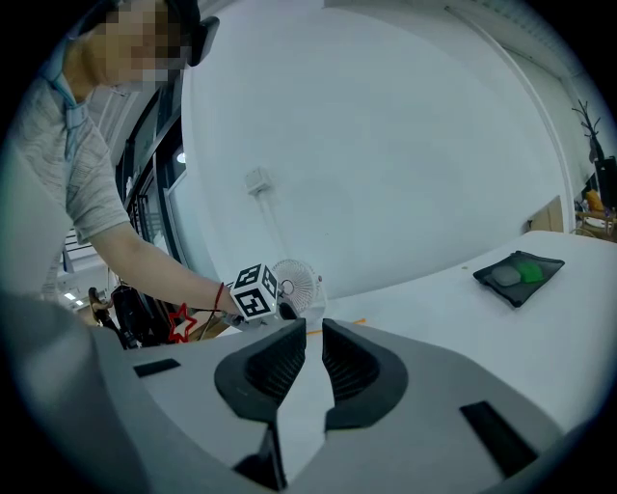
Query: If you measured from the camera, would the spot at [257, 212] or the spot at [408, 172] be closer?
Result: the spot at [408, 172]
Query: How much further from the lens than the spot at [398, 315] is the spot at [369, 299]?
Result: 4.3 inches
Query: Could you estimate how far the spot at [297, 255] is from the camera?
Result: 21.3 inches
